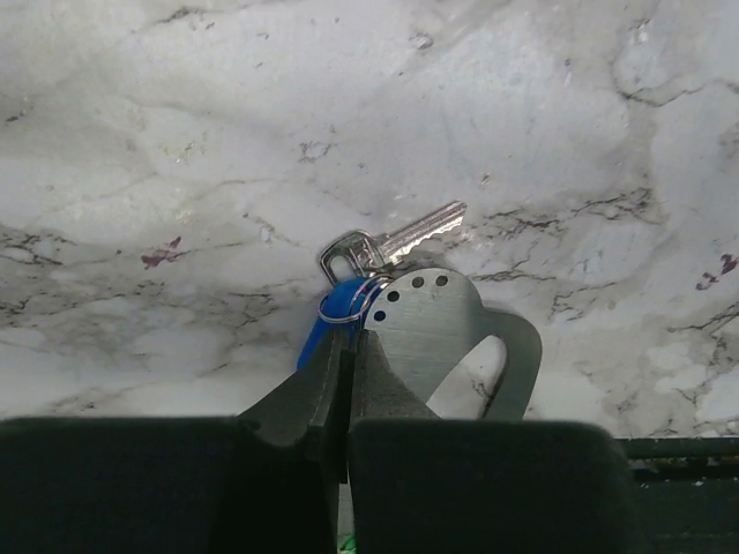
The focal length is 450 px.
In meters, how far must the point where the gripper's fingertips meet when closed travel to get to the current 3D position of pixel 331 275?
0.024

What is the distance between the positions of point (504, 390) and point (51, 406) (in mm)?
171

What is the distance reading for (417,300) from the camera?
0.535 ft

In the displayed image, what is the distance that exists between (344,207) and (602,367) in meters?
0.136

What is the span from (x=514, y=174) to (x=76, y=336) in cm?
15.6

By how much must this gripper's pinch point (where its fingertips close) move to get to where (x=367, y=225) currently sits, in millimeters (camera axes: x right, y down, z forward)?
(5, -38, 3)

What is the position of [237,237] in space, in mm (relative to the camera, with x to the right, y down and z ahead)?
(-44, -15, 145)

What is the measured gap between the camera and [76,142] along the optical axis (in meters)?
0.126

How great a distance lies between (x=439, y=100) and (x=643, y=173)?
8.4 centimetres

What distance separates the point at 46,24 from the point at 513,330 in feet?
0.574

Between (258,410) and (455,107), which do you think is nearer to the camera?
(258,410)

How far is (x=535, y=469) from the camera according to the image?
0.031 meters

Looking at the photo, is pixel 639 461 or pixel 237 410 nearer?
pixel 237 410

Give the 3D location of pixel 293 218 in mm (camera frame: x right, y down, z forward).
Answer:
(-26, -21, 146)

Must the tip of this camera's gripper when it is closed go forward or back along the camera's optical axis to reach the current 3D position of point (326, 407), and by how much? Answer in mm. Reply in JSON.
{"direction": "back", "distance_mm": 67}

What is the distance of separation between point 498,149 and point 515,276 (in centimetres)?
4.8

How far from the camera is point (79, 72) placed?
0.119 metres

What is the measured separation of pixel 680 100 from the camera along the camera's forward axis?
0.156 meters

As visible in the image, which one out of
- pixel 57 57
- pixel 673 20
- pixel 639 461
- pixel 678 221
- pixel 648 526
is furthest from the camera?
pixel 648 526

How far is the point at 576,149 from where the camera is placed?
0.511 ft

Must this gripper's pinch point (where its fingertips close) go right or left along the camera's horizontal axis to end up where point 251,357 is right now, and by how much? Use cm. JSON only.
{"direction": "left", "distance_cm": 3.7}

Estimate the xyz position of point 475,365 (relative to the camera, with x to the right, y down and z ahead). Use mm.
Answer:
(41, 34, 184)

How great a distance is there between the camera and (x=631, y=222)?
0.172 metres

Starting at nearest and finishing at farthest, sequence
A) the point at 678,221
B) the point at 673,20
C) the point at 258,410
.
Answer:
the point at 258,410 → the point at 673,20 → the point at 678,221

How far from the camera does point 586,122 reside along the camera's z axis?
152 mm

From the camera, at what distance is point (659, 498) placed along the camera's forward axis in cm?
24.7
